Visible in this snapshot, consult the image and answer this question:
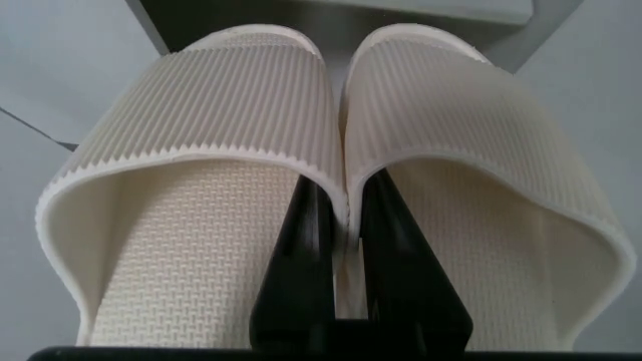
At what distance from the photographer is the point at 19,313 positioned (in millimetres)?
495

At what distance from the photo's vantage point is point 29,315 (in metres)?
0.50

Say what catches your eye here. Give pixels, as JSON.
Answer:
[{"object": "white slippers", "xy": [241, 140]}]
